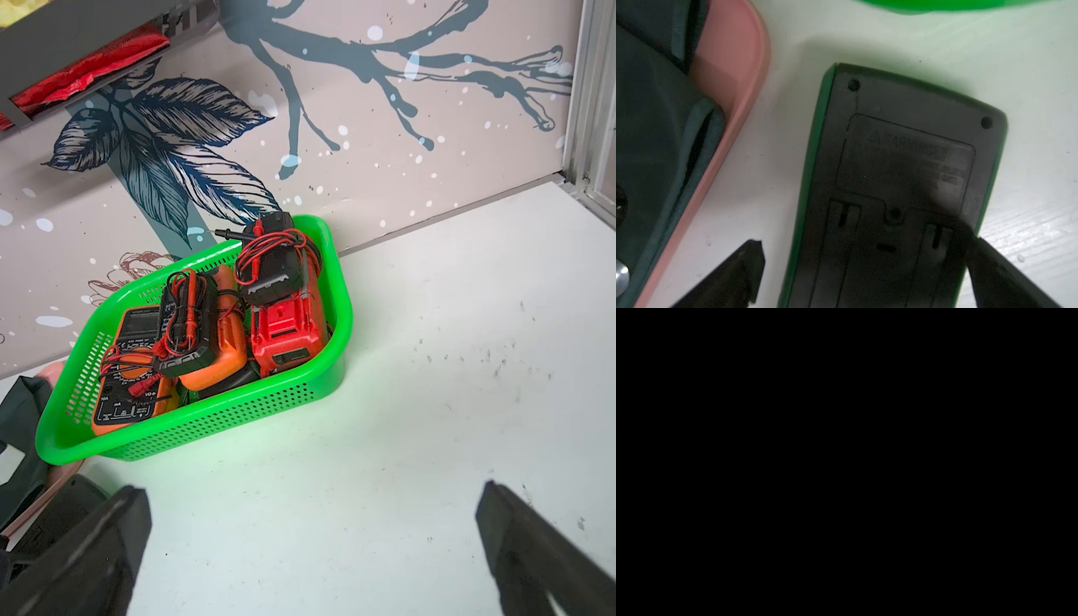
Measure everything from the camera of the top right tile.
(1) How far is the multimeter at pixel 900,171 from the end effector fingertips? A rough figure will do.
Solution: 0.04 metres.
(2) I need to point straight at the pink tray at pixel 747,72. How much left/right, how much up/down? A rough figure will do.
Solution: 0.07 metres to the left and 0.06 metres up.
(3) To center the dark cloth at pixel 628,88 on the gripper's axis, what sideways and vertical motion is required? A rough figure will do.
Solution: 0.14 metres to the left and 0.05 metres up.
(4) Quick one: depth of the dark cloth at pixel 628,88? A rough figure will do.
Solution: 0.13 metres.
(5) Along the line the hand is pointing, how far ahead of the fingertips does the pink tray at pixel 747,72 lie? A rough figure will do.
Solution: 0.07 metres.
